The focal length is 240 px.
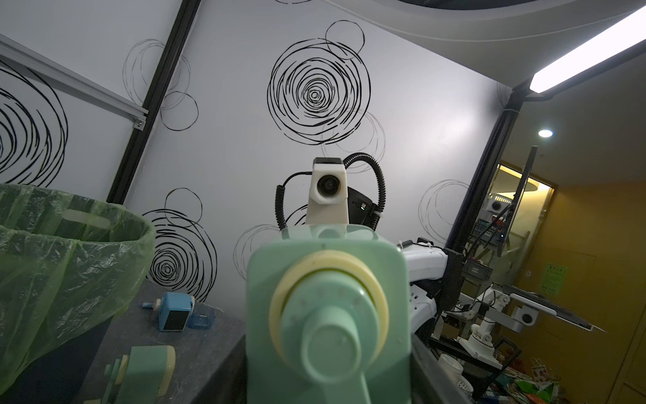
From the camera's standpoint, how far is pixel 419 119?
758 mm

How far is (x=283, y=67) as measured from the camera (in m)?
0.77

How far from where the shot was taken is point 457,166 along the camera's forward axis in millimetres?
754

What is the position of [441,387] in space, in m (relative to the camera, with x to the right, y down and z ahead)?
(0.032, 0.047, 0.064)

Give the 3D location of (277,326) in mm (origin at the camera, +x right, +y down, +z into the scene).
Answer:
(-14, 36, 74)

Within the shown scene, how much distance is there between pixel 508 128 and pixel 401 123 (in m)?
0.32

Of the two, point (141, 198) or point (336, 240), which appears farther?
point (141, 198)

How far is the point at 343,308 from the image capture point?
70 mm

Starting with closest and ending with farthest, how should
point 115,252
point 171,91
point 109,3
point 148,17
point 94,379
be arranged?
point 115,252, point 94,379, point 109,3, point 148,17, point 171,91

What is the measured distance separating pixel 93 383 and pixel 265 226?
0.46 m

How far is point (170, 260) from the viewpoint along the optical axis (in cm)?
76.6

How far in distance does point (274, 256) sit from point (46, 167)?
0.79 meters

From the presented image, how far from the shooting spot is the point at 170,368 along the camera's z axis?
1.247ft

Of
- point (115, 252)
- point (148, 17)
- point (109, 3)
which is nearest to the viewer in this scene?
point (115, 252)

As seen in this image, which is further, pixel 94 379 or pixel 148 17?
pixel 148 17

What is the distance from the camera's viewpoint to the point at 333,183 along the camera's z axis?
0.763ft

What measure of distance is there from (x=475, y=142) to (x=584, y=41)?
0.29 m

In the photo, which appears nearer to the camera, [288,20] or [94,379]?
[94,379]

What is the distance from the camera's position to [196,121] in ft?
2.52

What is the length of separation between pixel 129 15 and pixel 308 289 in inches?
33.70

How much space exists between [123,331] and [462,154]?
3.190 feet

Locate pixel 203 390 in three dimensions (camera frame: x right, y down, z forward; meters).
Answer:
(-0.032, 0.048, 0.065)

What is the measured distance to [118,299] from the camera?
32.9 cm
